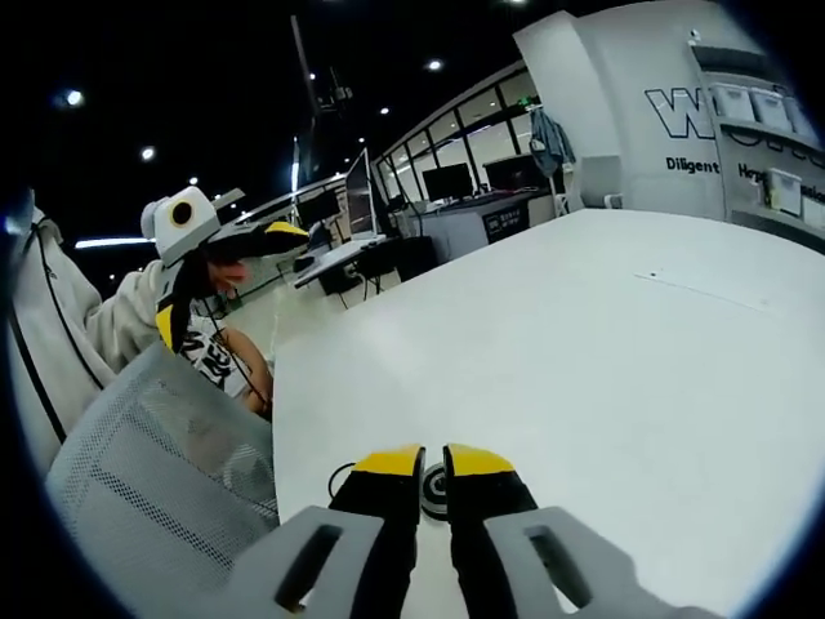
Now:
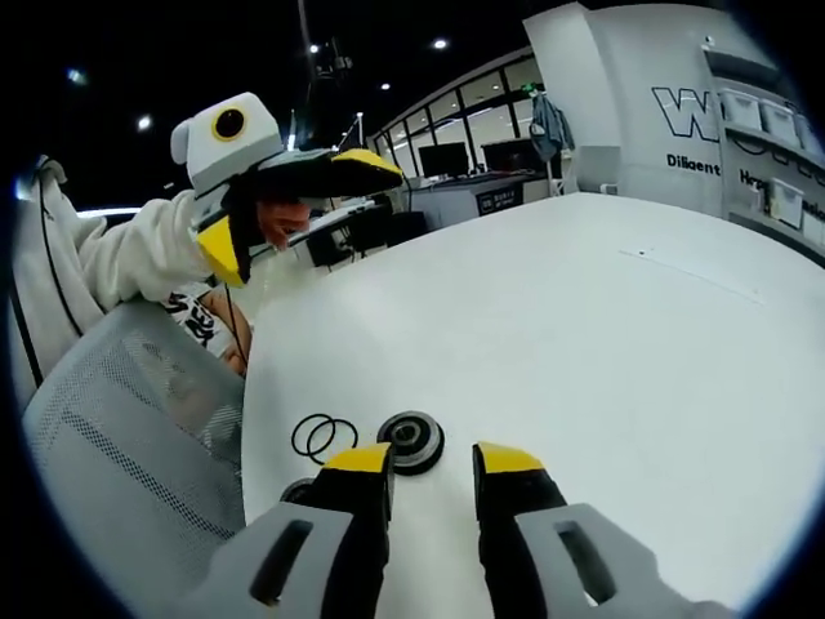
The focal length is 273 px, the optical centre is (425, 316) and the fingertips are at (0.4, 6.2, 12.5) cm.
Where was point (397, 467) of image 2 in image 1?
[428, 511]
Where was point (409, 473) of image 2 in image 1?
[439, 518]
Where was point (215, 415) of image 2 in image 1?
[235, 455]
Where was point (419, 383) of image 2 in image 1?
[436, 411]
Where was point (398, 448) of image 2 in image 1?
[432, 496]
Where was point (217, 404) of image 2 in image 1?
[236, 443]
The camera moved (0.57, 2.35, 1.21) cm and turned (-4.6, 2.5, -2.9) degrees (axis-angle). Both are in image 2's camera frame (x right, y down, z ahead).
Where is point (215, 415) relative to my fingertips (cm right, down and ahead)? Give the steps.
In image 1: (235, 455)
Lens distortion: too large to triangulate
Depth by eye ~ 21.8 cm
Right of the camera ~ -22.9 cm
Down from the camera ~ 10.8 cm
From the fingertips = (right, down, depth) - fingertips = (-22.9, 10.8, 21.8) - (0.4, 6.2, 12.5) = (-23.3, 4.6, 9.3) cm
Would closing now pinch that exact spot? no
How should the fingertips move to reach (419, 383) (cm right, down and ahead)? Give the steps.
In image 1: (436, 411)
Lens distortion: too large to triangulate
Depth by eye ~ 22.6 cm
Right of the camera ~ -0.5 cm
Down from the camera ~ 5.7 cm
From the fingertips = (right, down, depth) - fingertips = (-0.5, 5.7, 22.6) - (0.4, 6.2, 12.5) = (-0.9, -0.5, 10.1) cm
Would closing now pinch that exact spot? no
